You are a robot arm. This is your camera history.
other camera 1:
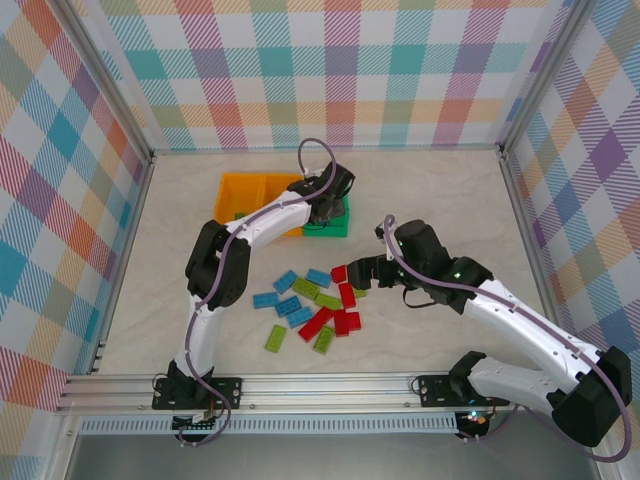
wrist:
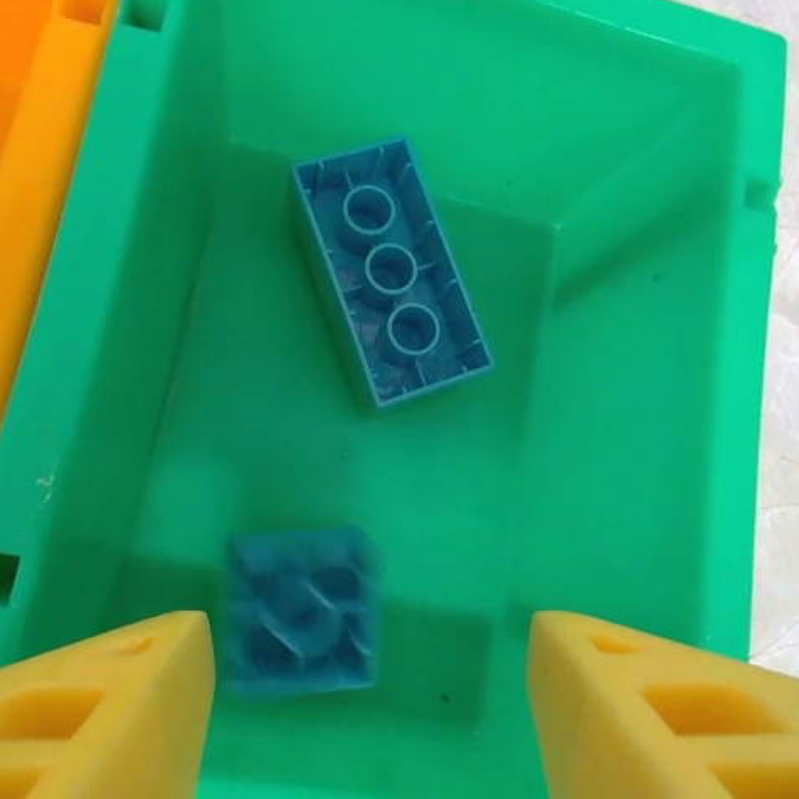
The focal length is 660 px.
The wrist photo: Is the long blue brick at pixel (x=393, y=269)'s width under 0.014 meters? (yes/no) No.
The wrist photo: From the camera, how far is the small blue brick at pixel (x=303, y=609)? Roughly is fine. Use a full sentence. From the lens, the small blue brick at pixel (x=303, y=609) is about 0.15 meters away.
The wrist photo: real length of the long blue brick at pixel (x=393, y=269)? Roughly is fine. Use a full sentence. The longest side of the long blue brick at pixel (x=393, y=269) is approximately 0.06 meters.
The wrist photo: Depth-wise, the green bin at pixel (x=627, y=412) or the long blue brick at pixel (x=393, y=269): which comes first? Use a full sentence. Of the green bin at pixel (x=627, y=412) and the long blue brick at pixel (x=393, y=269), the lower depth value goes to the green bin.
